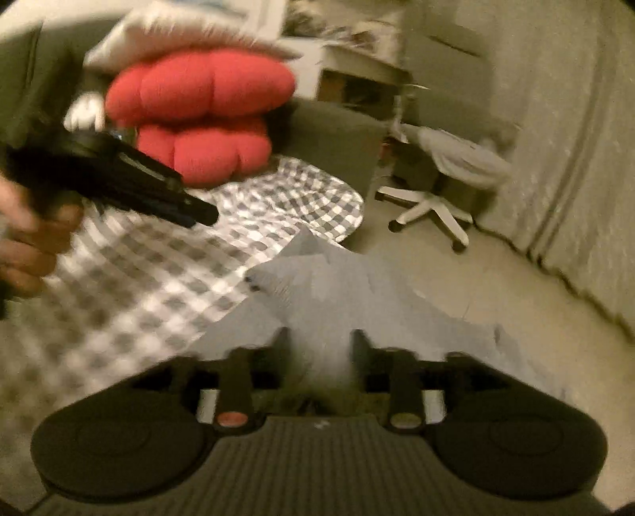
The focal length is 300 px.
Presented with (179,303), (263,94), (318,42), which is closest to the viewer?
(179,303)

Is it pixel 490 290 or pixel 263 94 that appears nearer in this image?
pixel 263 94

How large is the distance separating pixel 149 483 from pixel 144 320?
0.757 ft

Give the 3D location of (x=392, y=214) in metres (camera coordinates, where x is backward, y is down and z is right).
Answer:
(-1.476, -0.252, 0.380)

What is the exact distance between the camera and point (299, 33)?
105.5cm

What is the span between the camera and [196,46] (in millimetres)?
388

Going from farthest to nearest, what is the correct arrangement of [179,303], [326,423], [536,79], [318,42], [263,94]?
[536,79]
[318,42]
[263,94]
[179,303]
[326,423]

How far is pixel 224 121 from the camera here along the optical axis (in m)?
0.47

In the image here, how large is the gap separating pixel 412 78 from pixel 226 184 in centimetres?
123.5

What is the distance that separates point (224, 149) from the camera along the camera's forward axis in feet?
1.49

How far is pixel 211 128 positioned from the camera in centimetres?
45.0

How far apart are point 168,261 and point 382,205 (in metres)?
1.39

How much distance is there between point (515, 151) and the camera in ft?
4.21

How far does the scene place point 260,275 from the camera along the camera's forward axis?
28.2 centimetres

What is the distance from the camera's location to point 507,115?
1235mm

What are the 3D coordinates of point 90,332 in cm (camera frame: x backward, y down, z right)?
(-20.1, 6.0, -20.2)

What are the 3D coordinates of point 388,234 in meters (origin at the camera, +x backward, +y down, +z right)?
(-1.310, -0.132, 0.318)

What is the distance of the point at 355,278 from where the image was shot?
0.32m

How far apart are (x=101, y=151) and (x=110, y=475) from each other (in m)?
0.17

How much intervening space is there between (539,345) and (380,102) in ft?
5.39

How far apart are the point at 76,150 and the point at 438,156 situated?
117.3 cm

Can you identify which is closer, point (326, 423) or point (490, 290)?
point (326, 423)
